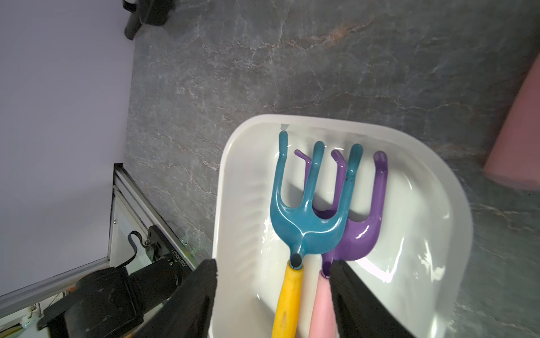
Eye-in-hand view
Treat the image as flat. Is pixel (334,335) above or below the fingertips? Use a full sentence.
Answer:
In the image, pixel (334,335) is below the fingertips.
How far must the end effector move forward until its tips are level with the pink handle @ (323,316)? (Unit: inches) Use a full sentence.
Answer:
Along where the gripper points, the separation between its tips and the pink handle @ (323,316) is 1.3 inches.
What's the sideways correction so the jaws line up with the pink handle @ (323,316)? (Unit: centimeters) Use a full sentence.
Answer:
For the fingers to line up with the pink handle @ (323,316), the hand should shift 4.6 centimeters to the right.
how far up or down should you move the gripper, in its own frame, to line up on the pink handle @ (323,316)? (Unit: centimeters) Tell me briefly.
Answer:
Move 10.3 centimeters down.
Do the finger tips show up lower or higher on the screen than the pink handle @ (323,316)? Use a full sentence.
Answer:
In the shot, the finger tips appear higher than the pink handle @ (323,316).
